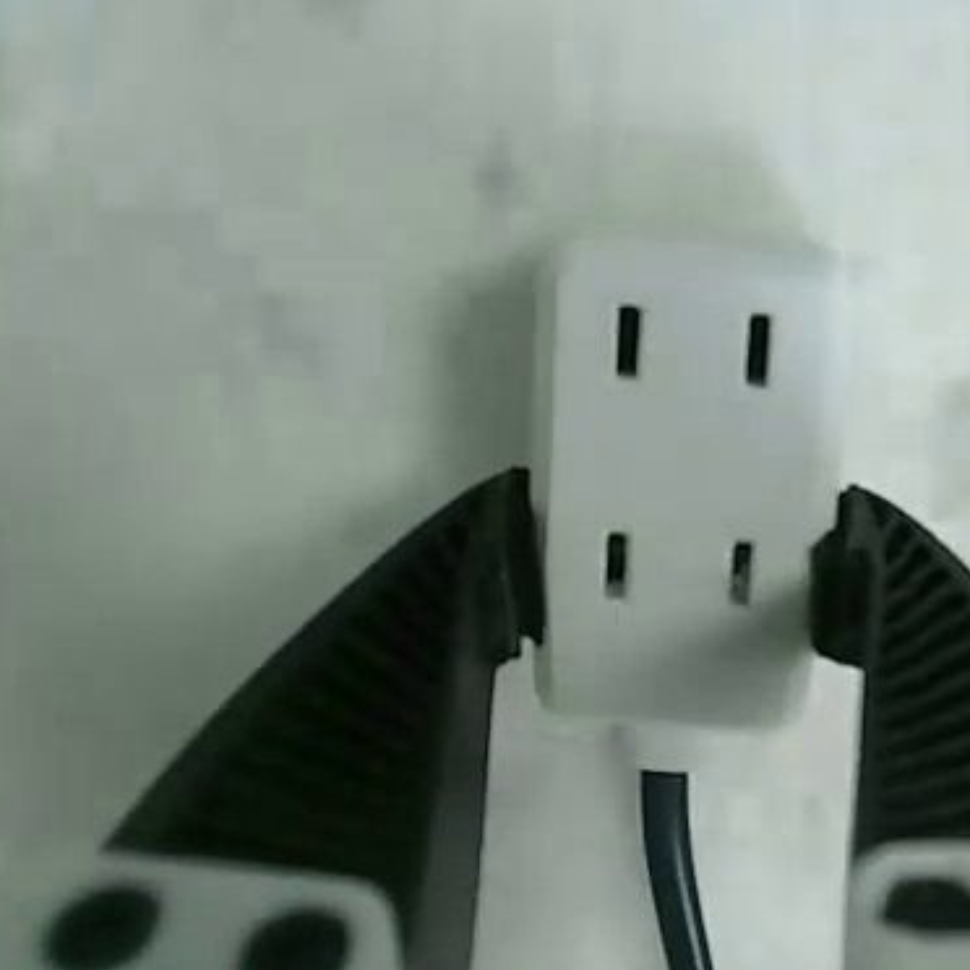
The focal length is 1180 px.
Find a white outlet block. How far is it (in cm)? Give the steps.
Position in the image: (687, 457)
Edges: (683, 242), (696, 727)
Span in the image = sqrt((696 - 683)^2 + (727 - 242)^2) = 485 px
Real span ≈ 5.3 cm
Depth = focal length * real span / span in the image = 1180 * 5.3 / 485 = 12.9 cm
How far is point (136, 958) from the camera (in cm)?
7.0
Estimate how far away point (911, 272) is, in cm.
14.4
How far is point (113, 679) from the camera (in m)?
0.170
